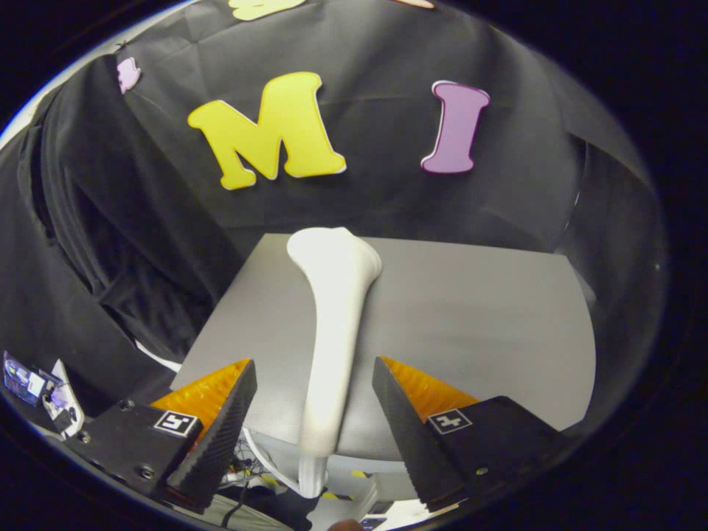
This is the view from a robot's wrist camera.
Tell me the distance from the viewpoint to the black garment at 119,243. Roughly is fine. Reply in plain English. I'd estimate 0.17 m.
Depth-wise, which is further back, the steamer at 332,324 or the point at 217,282? Reply in plain English. The point at 217,282 is the more distant one.
Where along the depth axis is the point at 425,327, counting from the camera? Roughly is fine. Reply in plain English. Its depth is about 0.24 m.
I wonder if the point at 226,371 is further away from the camera than the grey table at 488,324. no
Distance from camera to the point at 454,394: does it exceed 0.2 m? no
How far off is the point at 389,265 from the steamer at 332,324? Roughly is fine. Reply in plain English. Just about 0.14 m.
So how far away from us is the point at 287,183 in this picture? Roughly is fine. Reply in plain English. The depth is 0.61 m.
